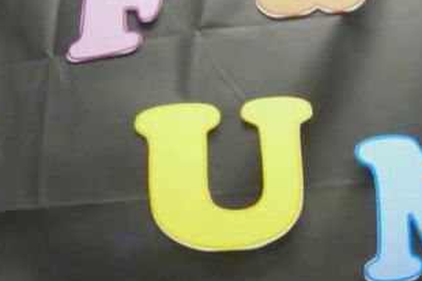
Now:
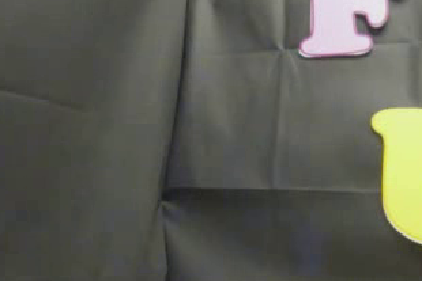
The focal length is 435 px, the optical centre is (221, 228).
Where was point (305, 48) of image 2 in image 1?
[73, 52]
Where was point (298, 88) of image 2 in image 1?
[64, 97]
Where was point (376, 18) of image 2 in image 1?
[147, 12]
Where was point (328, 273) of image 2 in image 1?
out of view
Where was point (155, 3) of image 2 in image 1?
out of view
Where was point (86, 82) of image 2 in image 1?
out of view
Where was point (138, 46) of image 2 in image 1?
out of view
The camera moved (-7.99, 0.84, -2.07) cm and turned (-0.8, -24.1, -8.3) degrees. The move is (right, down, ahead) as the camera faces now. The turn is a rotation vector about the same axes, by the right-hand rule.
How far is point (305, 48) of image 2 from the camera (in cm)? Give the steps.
In image 1: (73, 52)
Lens distortion: too large to triangulate
Depth by eye ~ 82.7 cm
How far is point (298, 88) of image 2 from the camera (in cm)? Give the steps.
In image 1: (64, 97)
Lens distortion: too large to triangulate
Depth by eye ~ 82.6 cm
